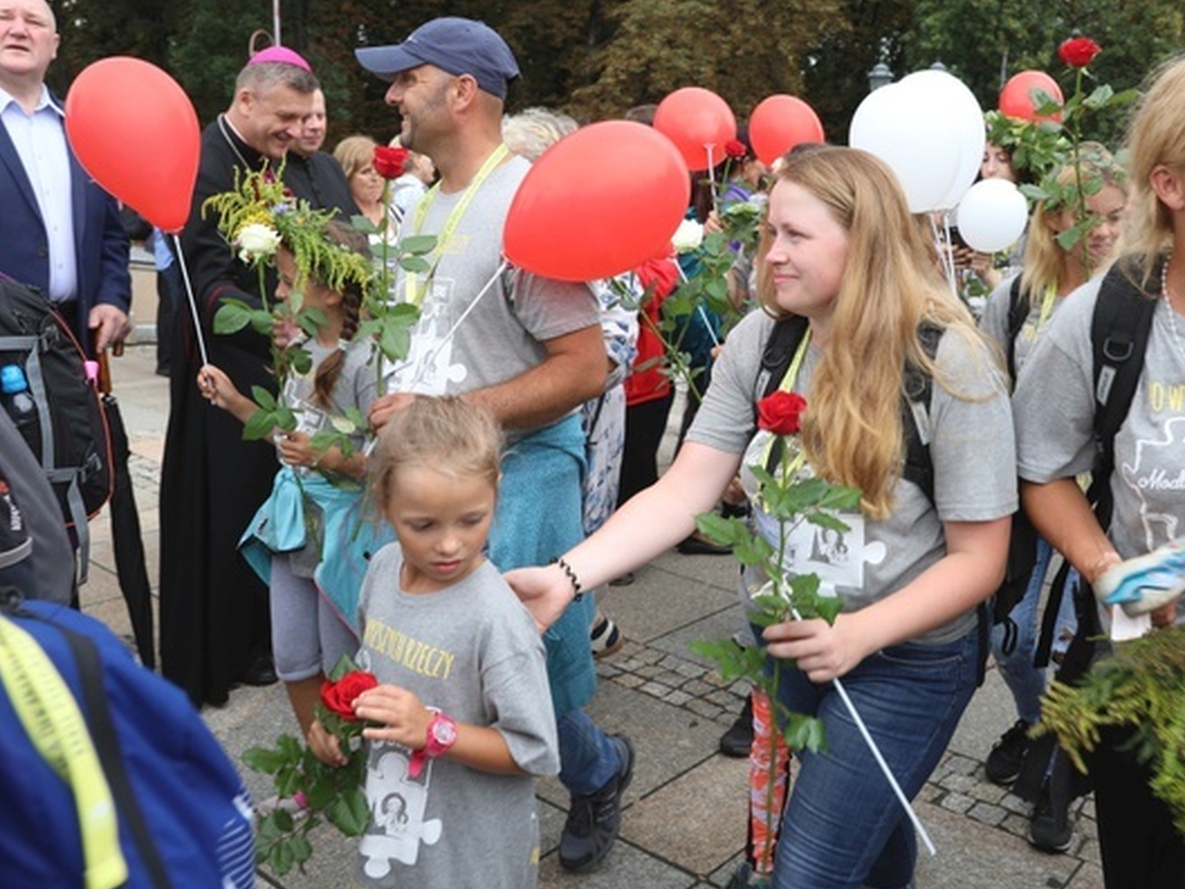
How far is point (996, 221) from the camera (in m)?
4.152
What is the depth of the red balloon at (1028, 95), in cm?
563.3
